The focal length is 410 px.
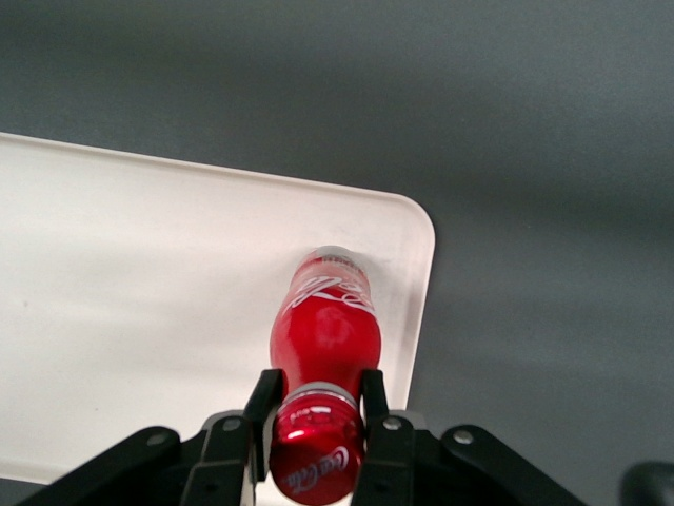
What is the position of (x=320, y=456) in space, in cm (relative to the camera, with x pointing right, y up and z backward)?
(-0.6, -5.5, -10.9)

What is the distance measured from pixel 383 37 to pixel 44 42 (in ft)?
0.84

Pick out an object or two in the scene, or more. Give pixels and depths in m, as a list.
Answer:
- coke bottle (324, 330): 0.149 m
- red cap (313, 456): 0.109 m

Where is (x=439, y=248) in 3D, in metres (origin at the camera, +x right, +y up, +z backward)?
(0.077, 0.004, -0.318)

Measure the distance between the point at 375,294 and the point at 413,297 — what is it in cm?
3.0

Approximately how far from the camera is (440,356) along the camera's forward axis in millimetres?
324

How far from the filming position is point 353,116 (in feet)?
1.02

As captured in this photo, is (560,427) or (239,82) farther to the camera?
(560,427)

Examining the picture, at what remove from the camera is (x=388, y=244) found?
31.5 cm

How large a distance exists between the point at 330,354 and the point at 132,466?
2.66 inches

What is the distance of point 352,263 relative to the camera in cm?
25.9

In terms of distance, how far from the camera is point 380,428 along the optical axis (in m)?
0.11

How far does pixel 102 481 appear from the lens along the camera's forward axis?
0.09 meters

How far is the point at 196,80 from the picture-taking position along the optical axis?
1.006ft

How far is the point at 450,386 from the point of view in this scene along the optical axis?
0.33 meters
